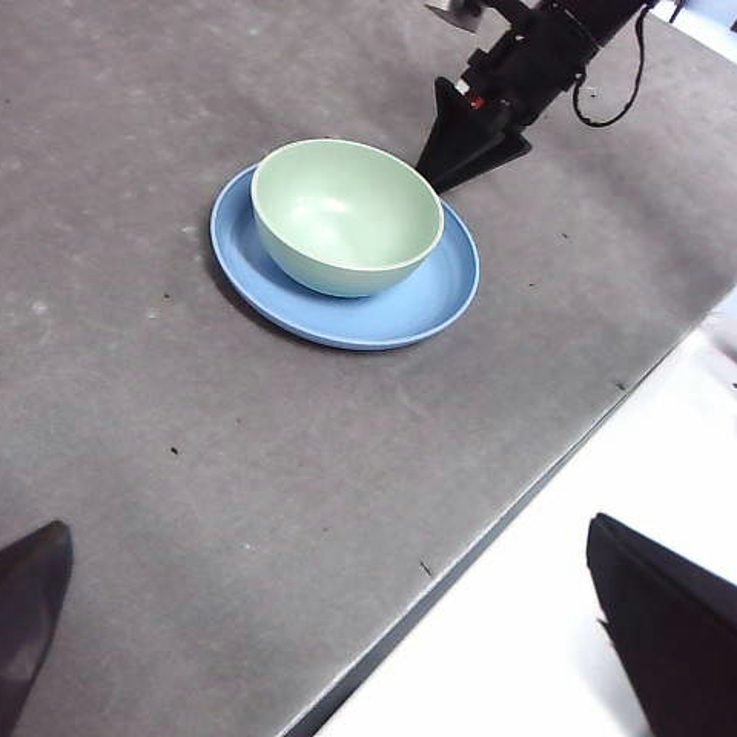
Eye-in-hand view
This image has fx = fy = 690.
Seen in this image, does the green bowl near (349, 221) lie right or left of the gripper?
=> Right.
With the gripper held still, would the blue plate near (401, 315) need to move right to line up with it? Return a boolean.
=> False
